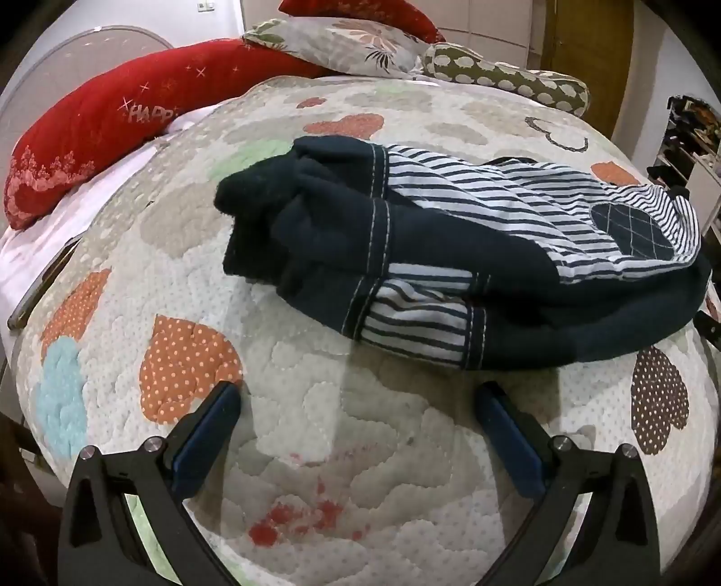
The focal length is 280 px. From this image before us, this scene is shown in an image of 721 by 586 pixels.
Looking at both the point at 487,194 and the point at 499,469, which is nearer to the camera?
the point at 499,469

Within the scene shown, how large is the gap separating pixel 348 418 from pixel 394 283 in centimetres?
5.3

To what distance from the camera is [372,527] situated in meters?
0.072

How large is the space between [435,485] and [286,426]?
5.9 centimetres

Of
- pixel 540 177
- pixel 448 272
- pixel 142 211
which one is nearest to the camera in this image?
pixel 448 272

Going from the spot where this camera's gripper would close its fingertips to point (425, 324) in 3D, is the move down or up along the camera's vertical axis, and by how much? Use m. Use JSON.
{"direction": "up", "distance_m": 0.027}

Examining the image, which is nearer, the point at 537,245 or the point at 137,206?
the point at 537,245

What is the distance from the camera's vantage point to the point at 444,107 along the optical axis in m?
0.303

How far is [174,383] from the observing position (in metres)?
0.103

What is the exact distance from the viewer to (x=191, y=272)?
0.472 feet

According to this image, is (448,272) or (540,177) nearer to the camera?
(448,272)

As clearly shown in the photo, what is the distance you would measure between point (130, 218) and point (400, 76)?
587 mm

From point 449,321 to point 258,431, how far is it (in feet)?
0.270

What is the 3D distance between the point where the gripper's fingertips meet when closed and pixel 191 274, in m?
0.111

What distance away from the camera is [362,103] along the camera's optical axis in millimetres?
311

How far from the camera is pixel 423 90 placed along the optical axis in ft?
1.161

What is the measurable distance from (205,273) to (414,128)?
9.88 inches

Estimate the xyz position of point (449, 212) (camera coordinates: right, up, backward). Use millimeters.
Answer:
(43, 42, -120)

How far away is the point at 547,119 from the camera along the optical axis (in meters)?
0.338

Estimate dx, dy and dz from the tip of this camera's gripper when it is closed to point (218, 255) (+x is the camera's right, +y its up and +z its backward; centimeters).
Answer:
(-8.3, 6.3, -2.0)

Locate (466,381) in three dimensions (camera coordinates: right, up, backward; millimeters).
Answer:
(43, -31, -101)

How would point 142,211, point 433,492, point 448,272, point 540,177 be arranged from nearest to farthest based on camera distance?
1. point 433,492
2. point 448,272
3. point 540,177
4. point 142,211

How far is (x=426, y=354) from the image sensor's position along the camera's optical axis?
9.9 centimetres

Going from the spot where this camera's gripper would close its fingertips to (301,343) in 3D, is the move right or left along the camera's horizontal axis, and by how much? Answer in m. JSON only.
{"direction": "left", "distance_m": 0.024}

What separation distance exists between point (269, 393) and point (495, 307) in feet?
0.312

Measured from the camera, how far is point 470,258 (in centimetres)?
9.8

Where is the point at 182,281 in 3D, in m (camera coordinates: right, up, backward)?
(-0.103, 0.013, -0.140)
